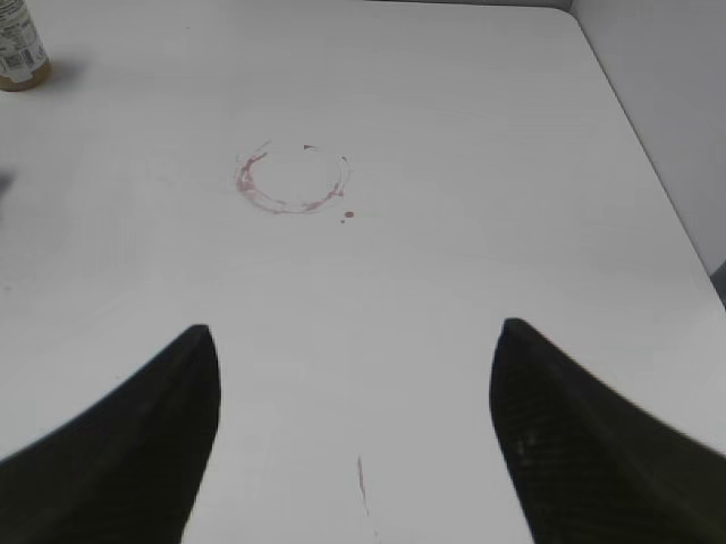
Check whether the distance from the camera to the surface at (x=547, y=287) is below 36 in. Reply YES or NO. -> YES.
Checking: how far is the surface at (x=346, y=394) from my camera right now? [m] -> 0.34 m.
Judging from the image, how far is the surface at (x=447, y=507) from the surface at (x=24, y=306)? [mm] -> 288 mm.
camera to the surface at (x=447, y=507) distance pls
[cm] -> 30 cm.
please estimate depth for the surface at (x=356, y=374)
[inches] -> 14 in.
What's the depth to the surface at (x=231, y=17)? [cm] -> 59 cm.
